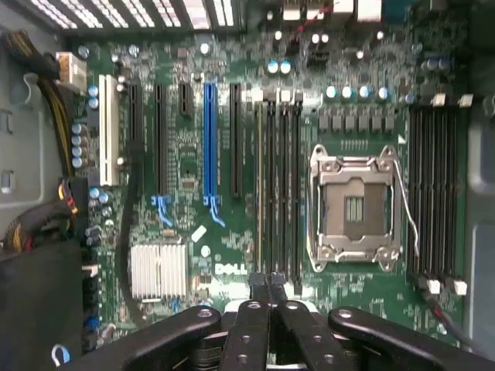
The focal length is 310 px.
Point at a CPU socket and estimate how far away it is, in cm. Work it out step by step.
Pixel: (354, 201)
Opposite edges: (354, 157), (354, 261)
Size in pixels = 261 − 157 = 104 px
Real size ≈ 8.4 cm
Distance = focal length × real size ÷ size in pixels = 310 × 8.4 ÷ 104 = 25.0 cm
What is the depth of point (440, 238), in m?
0.245
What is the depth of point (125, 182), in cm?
25.4
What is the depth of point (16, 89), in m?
0.203
